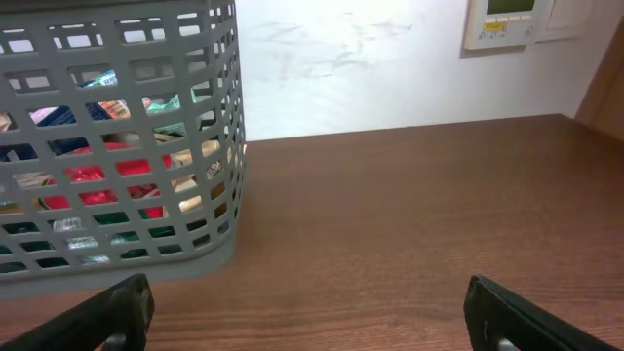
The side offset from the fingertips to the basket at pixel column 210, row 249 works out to 3.9 inches left.
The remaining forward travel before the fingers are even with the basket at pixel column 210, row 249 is 7.0 inches.
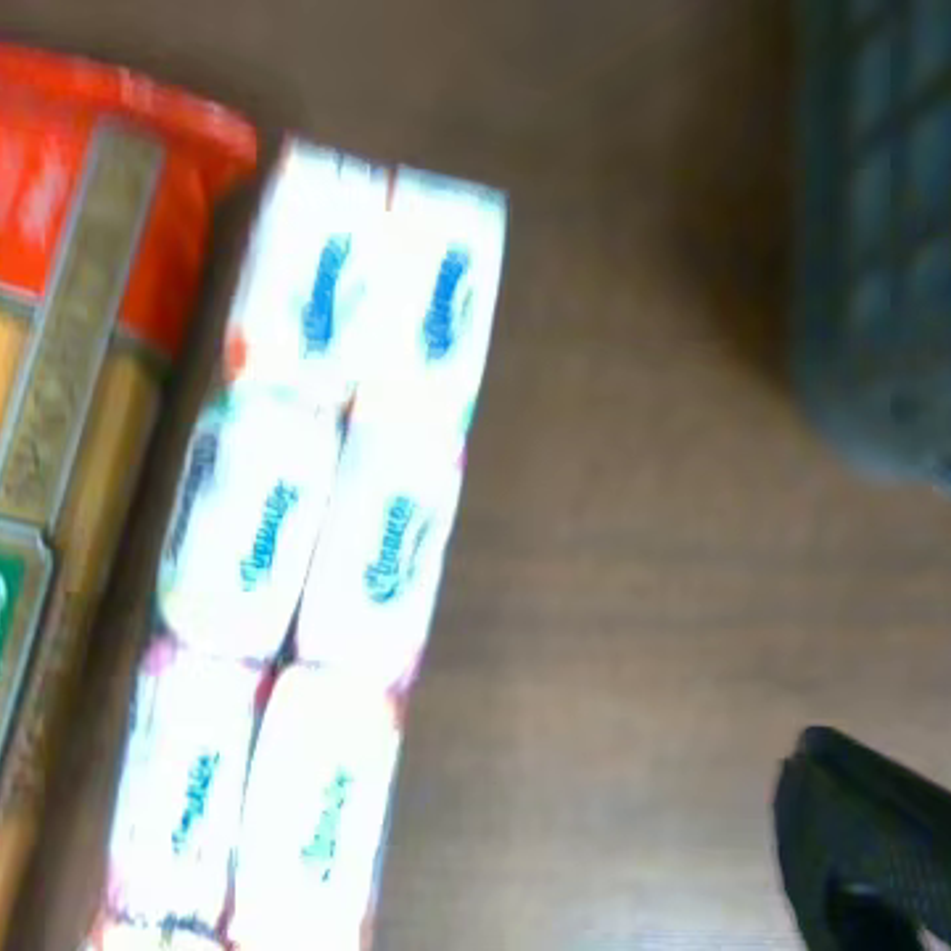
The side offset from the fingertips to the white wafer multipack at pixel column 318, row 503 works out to 0.5 inches left.
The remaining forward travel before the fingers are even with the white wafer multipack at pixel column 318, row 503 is 3.3 inches.
